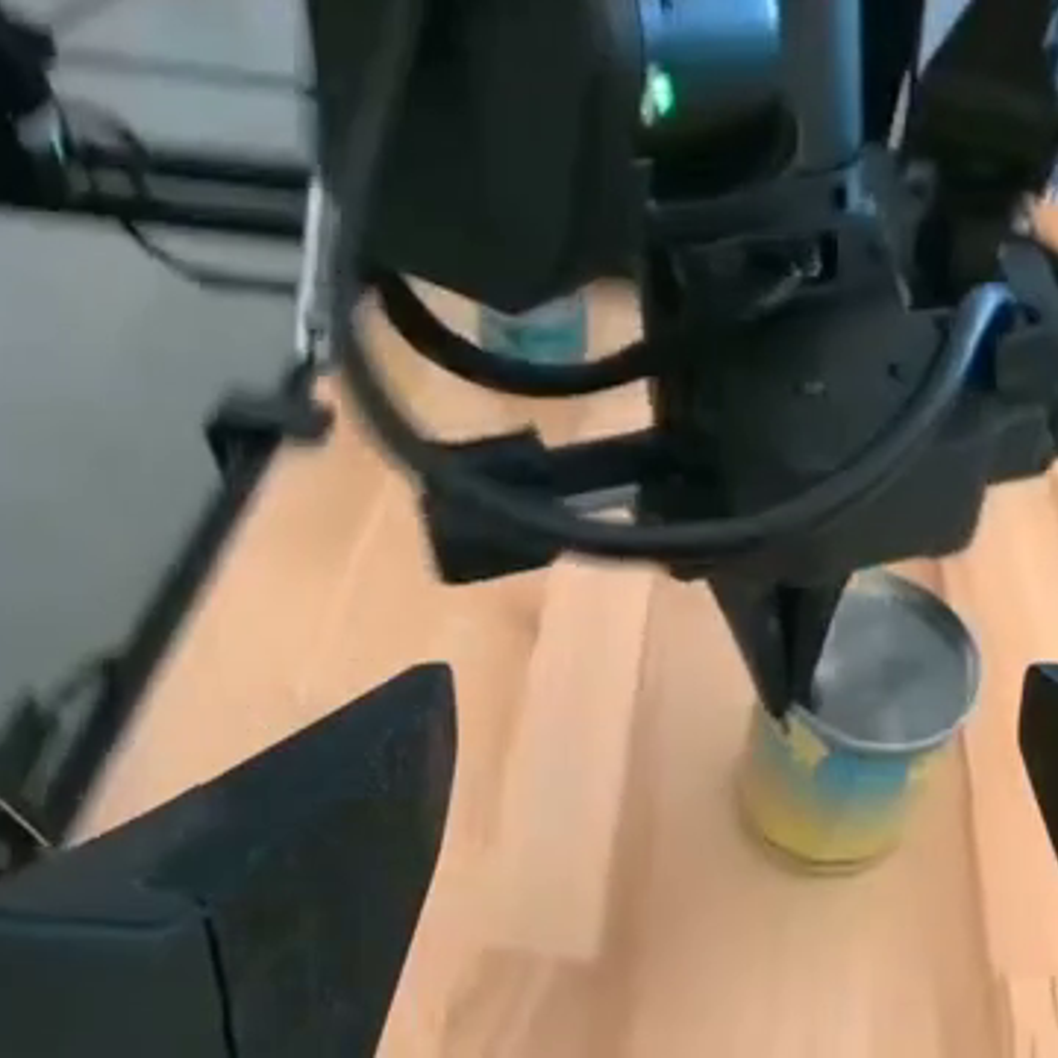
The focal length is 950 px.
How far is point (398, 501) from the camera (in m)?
0.466
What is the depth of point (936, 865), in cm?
36.0
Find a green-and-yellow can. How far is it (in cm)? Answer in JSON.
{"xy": [836, 762], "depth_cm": 30.2}
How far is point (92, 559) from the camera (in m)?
1.523
